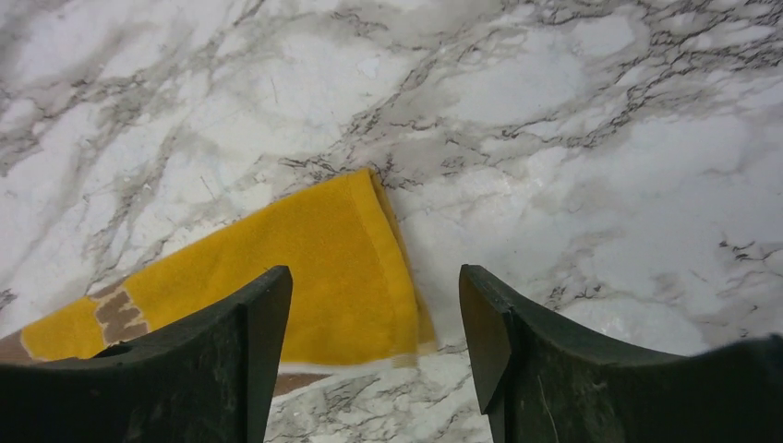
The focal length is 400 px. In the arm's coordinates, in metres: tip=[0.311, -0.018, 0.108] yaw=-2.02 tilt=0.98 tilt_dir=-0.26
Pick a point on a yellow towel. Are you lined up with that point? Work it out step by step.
Yellow towel: at (324, 231)
Going straight down, the gripper lands at: (423, 265)
Error right in the picture ≈ -0.062 m
Error up in the picture ≈ 0.022 m
Picture right, in the arm's axes = (cos(yaw), sin(yaw)) = (cos(-2.02), sin(-2.02)) = (-0.434, -0.901)
Picture up, in the arm's axes = (-sin(yaw), cos(yaw)) = (0.901, -0.434)
Move = error right × picture right + error up × picture up = -0.062 × (-0.434, -0.901) + 0.022 × (0.901, -0.434) = (0.047, 0.046) m
Goal = tip + move = (0.311, -0.018) + (0.047, 0.046) = (0.358, 0.028) m
Distance to move = √(0.047² + 0.046²) = 0.066 m
Lined up (within 0.02 m)? 0.066 ≥ 0.02, so no
